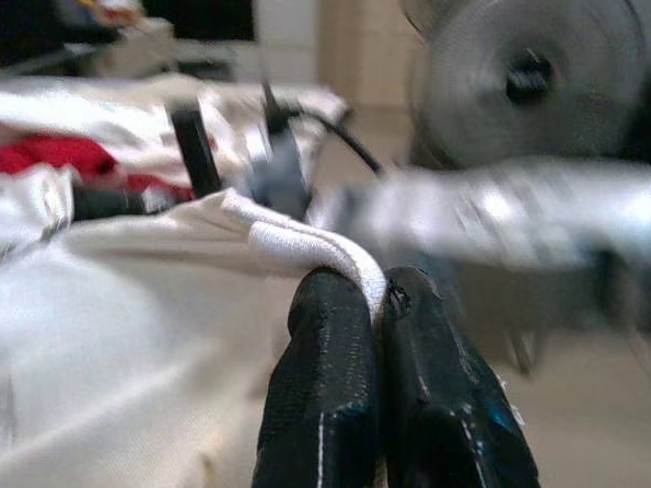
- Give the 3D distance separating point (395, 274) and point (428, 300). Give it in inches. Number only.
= 0.5
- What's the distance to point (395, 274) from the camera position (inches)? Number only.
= 3.4
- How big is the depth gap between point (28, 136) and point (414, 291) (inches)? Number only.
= 14.9
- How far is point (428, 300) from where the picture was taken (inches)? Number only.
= 3.0
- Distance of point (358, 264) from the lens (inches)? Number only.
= 3.4
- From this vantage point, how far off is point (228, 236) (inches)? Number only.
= 4.5
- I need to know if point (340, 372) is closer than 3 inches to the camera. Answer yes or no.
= Yes.
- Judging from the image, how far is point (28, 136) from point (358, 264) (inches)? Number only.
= 19.7
